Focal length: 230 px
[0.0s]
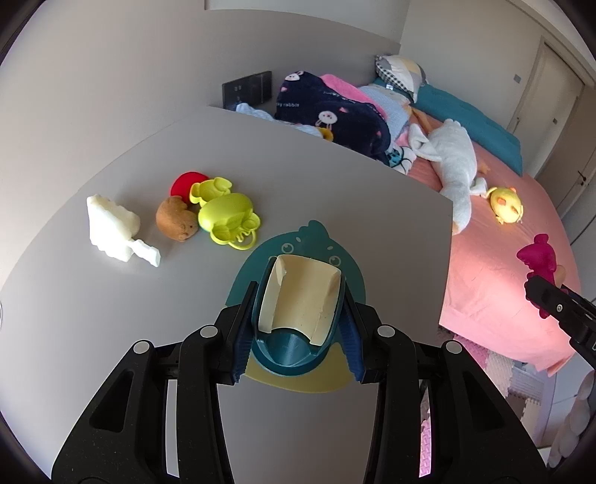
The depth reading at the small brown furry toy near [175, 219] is 18.6 cm.
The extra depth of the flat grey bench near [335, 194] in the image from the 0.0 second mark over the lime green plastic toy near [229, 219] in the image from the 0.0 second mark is 7.0 cm.
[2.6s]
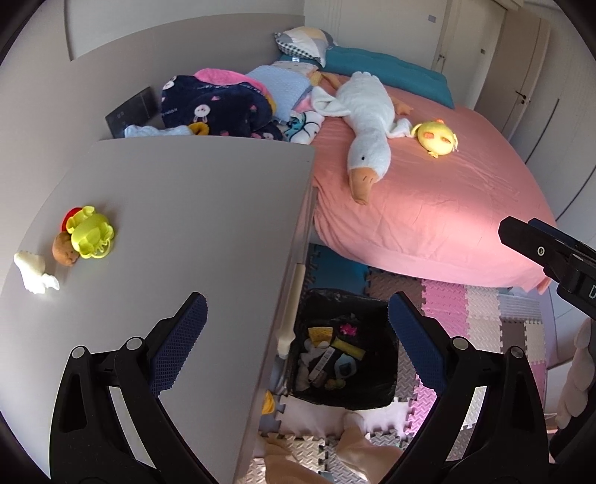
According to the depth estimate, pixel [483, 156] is 91.3 cm from the camera.
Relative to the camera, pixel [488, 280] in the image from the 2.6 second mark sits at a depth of 86.9 cm.
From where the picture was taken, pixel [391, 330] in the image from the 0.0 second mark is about 7.6 cm away.
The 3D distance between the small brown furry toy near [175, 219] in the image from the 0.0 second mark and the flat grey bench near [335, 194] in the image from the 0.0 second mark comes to 17.6 cm.
